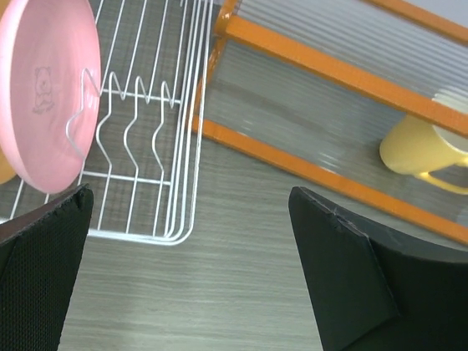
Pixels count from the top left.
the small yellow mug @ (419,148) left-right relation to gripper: right
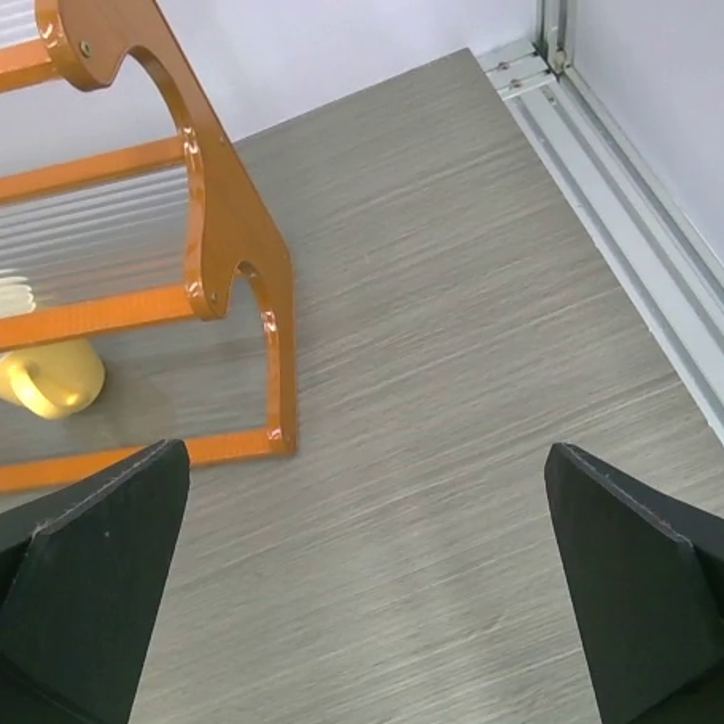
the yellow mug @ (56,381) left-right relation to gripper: left
